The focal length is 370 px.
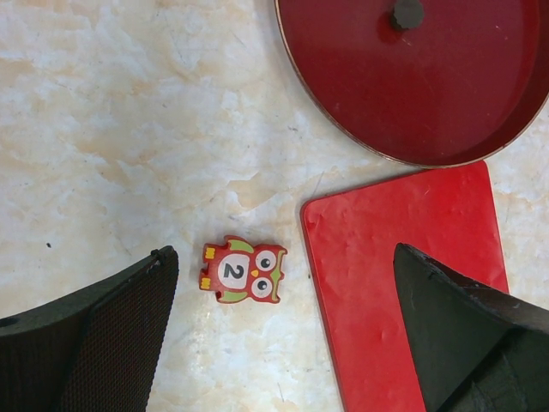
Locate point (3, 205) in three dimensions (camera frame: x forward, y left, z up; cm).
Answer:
(28.7, 20.7, 0.0)

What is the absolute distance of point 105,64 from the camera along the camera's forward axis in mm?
296

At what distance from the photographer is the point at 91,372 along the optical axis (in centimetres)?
8.3

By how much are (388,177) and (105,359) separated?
0.310 metres

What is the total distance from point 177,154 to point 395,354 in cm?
27.9

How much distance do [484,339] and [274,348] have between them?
28.1cm

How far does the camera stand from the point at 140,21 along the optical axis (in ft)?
0.984

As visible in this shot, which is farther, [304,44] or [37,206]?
[304,44]

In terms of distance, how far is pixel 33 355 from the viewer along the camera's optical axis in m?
0.064

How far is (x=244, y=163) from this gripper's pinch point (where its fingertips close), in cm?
18.6

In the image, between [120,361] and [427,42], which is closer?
[120,361]

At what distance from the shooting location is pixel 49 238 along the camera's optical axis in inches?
11.60

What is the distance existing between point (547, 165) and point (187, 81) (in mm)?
387

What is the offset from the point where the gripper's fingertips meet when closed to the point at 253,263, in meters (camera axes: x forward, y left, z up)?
(0.162, 0.022, -0.028)

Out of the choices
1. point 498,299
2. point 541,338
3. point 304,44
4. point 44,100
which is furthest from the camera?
point 304,44

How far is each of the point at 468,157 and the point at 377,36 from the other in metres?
0.146

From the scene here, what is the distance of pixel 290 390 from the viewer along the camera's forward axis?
13.53 inches

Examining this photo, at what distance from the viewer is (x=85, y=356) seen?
3.18 inches

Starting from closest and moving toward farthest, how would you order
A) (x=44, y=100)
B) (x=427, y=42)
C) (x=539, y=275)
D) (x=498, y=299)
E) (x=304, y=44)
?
(x=498, y=299), (x=44, y=100), (x=304, y=44), (x=427, y=42), (x=539, y=275)

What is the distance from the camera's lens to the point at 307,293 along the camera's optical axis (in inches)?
13.47

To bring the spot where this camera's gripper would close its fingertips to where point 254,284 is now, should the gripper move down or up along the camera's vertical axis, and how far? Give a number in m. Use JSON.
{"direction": "down", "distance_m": 0.047}

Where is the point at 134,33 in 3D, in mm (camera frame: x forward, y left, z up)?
(300, 113, 138)

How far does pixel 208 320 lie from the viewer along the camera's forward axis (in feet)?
1.065

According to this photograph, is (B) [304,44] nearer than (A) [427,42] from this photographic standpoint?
Yes

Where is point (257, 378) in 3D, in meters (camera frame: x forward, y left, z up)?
(0.336, 0.015, -0.156)

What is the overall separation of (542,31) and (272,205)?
1.111ft

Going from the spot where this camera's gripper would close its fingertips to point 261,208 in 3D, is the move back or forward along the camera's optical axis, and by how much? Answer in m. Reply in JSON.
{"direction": "forward", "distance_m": 0.180}
